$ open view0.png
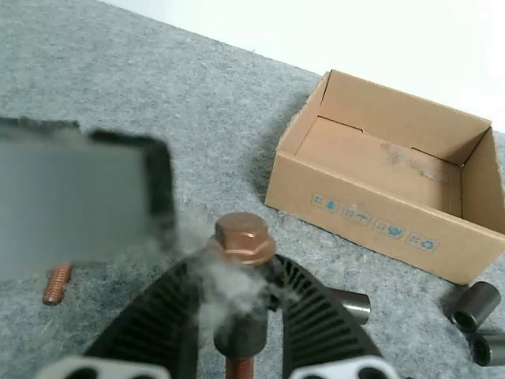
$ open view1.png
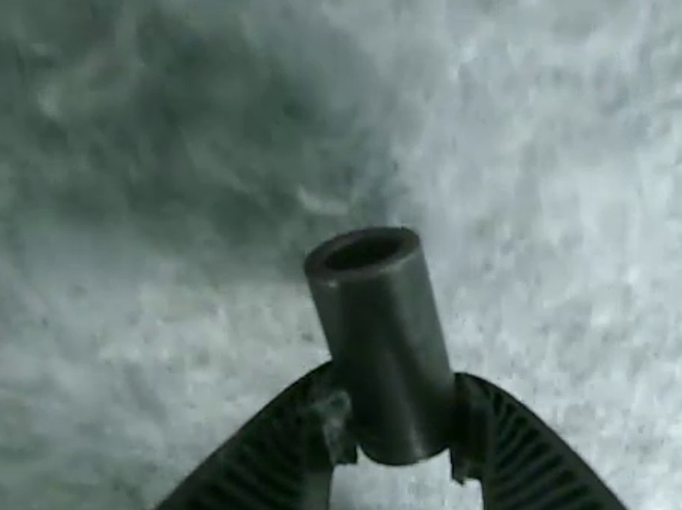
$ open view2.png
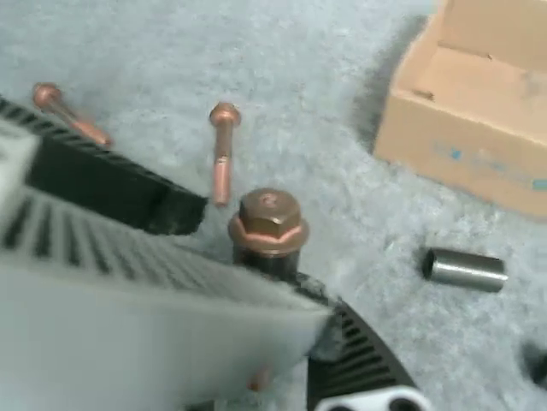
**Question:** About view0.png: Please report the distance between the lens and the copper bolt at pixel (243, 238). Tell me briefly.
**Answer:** I'd say 9.8 cm.

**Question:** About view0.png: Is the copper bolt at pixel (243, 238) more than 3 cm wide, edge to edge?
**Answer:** No.

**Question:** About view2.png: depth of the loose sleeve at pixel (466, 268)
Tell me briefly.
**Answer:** It's about 18.9 cm away.

